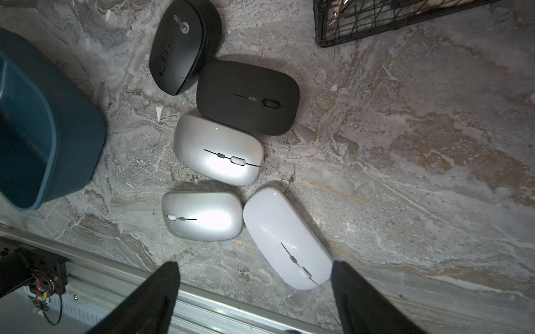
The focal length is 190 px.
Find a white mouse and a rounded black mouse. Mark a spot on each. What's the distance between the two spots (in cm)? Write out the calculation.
White mouse: at (285, 237), depth ~ 19.7 cm
Rounded black mouse: at (184, 46), depth ~ 18.4 cm
Difference in the image plane ~ 20.6 cm
Depth difference = 19.7 - 18.4 = 1.3 cm
Total distance = sqrt(difference in the image plane**2 + depth difference**2) = sqrt(20.6**2 + 1.3**2) = 20.6 cm
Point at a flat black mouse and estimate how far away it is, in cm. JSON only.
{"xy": [247, 96], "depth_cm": 18.4}
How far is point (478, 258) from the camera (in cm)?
16.7
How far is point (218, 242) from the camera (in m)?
0.244
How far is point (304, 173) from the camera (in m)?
0.199
